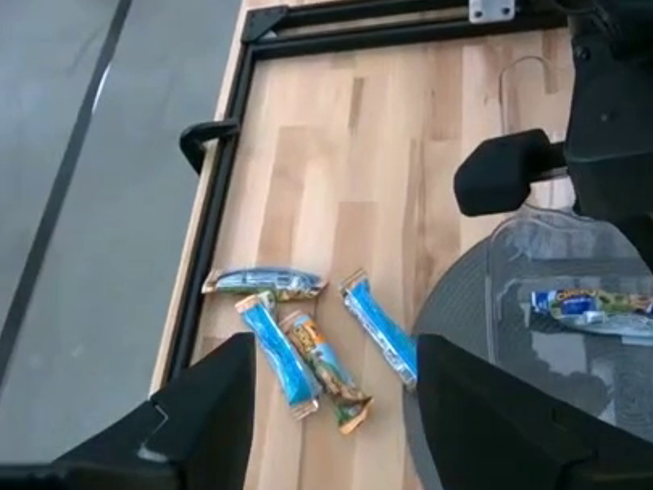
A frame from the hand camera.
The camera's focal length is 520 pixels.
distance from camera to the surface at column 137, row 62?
7ft

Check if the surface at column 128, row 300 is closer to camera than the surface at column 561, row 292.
no

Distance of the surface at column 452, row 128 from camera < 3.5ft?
yes

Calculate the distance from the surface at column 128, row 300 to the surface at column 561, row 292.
5ft

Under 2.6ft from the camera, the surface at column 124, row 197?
no

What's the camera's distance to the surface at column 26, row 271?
6ft

